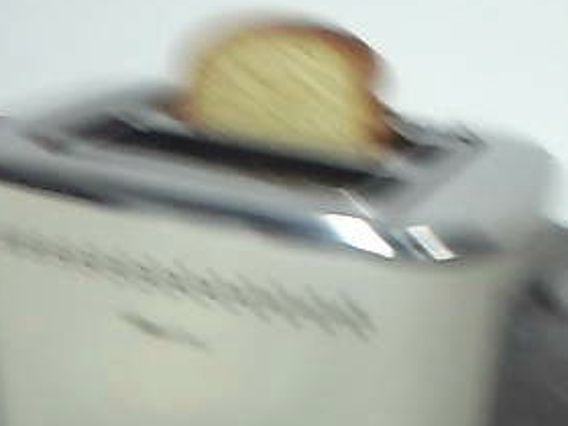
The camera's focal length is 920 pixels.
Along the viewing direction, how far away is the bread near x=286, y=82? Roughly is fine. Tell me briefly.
37 cm or so.
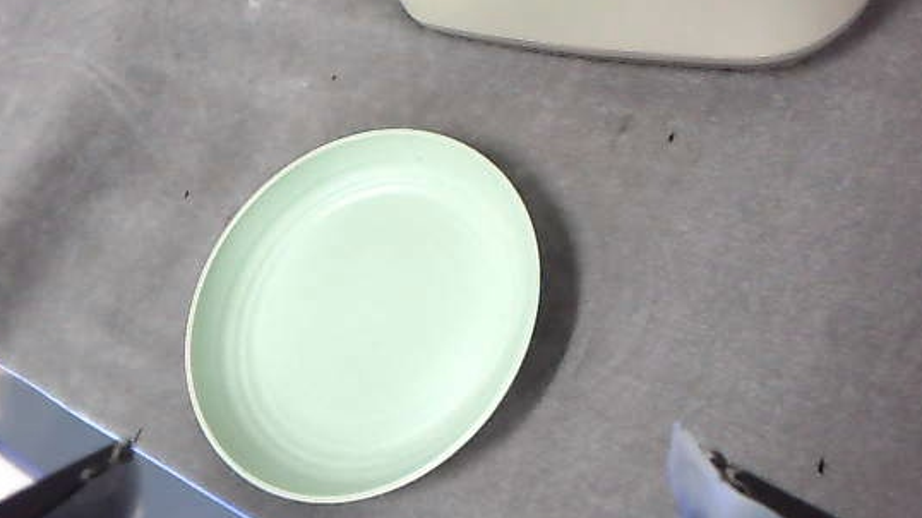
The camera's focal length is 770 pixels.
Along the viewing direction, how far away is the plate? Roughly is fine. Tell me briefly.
41 cm or so.
